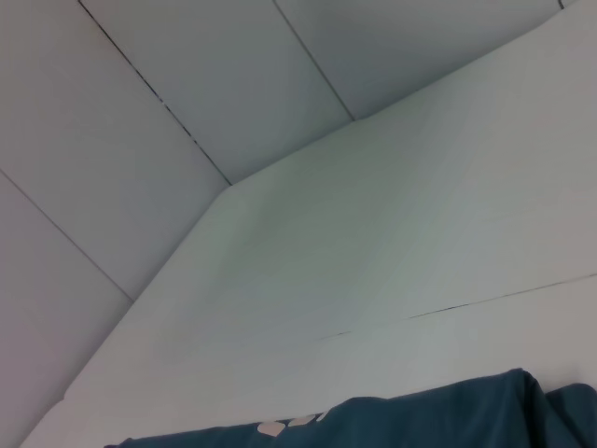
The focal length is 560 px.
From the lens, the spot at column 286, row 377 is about 54.5 cm away.
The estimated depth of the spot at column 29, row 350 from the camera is 92.4 cm.
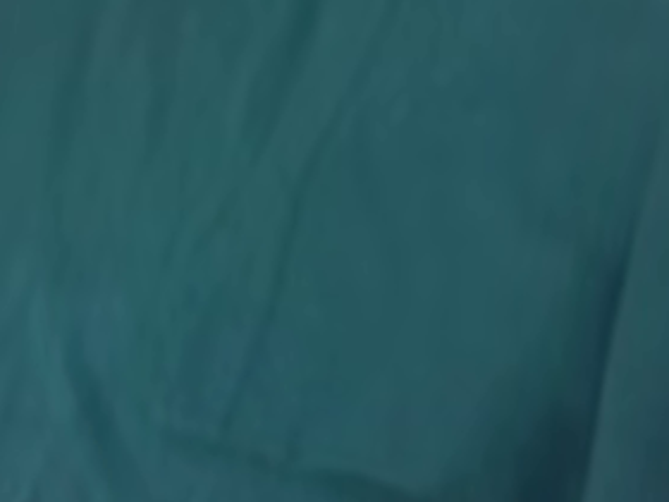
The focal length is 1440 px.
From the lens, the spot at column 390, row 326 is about 30.0 cm away.
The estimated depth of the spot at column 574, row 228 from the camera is 27.7 cm.
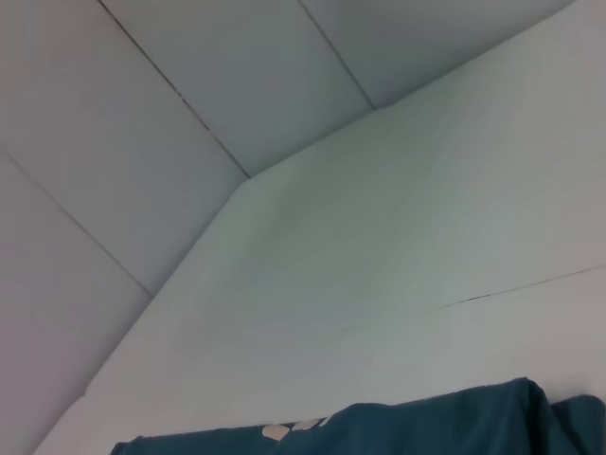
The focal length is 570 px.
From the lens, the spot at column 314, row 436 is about 44.9 cm away.
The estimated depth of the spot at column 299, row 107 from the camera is 112.8 cm.
